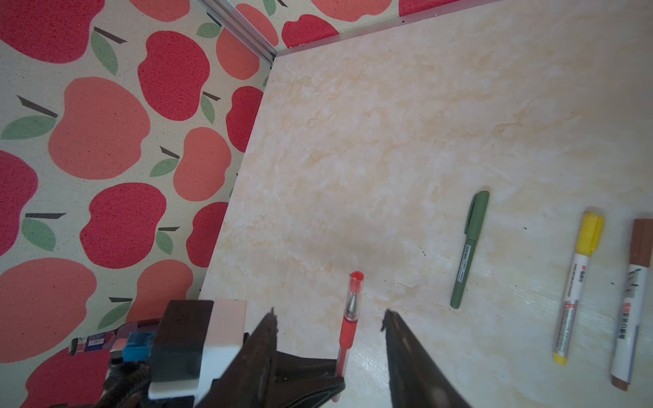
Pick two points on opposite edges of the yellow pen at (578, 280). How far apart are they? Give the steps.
Actual size ≈ 14.0 cm
Opposite edges: (557, 363), (595, 214)
Apparent size = sqrt((595 - 557)^2 + (363 - 214)^2) = 154 px
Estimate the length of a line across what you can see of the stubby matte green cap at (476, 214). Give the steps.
Actual size ≈ 5.6 cm
Opposite edges: (470, 238), (482, 191)
Apparent size = sqrt((482 - 470)^2 + (238 - 191)^2) = 49 px
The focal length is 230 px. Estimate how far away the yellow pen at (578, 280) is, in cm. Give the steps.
Depth = focal length * actual size / apparent size = 230 * 14.0 / 154 = 20.9 cm
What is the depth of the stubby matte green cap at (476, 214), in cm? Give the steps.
Depth = focal length * actual size / apparent size = 230 * 5.6 / 49 = 26.3 cm
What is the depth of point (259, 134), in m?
0.61
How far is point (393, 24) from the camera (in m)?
0.45
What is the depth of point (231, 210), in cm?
61.0
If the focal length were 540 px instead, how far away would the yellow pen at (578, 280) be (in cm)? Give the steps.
Depth = focal length * actual size / apparent size = 540 * 14.0 / 154 = 49.1 cm
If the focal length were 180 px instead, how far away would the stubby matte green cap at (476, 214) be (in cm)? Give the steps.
Depth = focal length * actual size / apparent size = 180 * 5.6 / 49 = 20.6 cm
